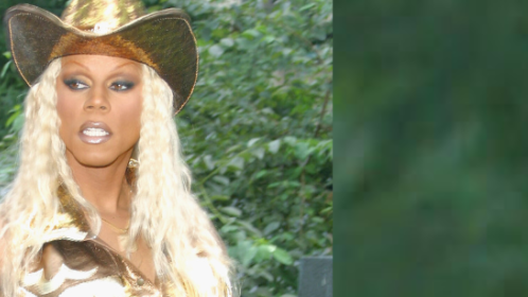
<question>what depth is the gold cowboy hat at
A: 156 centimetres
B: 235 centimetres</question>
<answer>B: 235 centimetres</answer>
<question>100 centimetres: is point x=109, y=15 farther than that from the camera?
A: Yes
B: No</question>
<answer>A: Yes</answer>
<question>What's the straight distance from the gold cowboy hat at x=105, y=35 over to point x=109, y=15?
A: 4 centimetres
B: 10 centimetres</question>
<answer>A: 4 centimetres</answer>
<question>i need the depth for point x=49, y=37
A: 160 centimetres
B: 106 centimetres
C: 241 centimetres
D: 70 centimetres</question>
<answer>C: 241 centimetres</answer>
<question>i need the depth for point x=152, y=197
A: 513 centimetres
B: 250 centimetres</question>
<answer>B: 250 centimetres</answer>
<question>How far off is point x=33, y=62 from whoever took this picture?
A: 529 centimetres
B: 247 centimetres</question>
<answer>B: 247 centimetres</answer>
